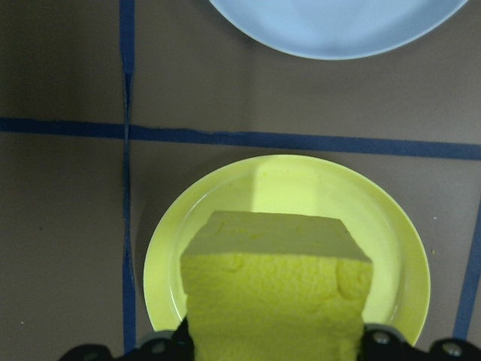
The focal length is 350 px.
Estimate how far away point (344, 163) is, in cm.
22.7
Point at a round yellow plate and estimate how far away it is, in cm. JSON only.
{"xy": [299, 184], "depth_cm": 22.9}
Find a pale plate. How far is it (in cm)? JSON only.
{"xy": [326, 29], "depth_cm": 20.7}
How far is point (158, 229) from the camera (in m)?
0.235
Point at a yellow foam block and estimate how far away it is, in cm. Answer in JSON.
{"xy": [278, 283], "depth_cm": 10.8}
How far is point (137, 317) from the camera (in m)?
0.265
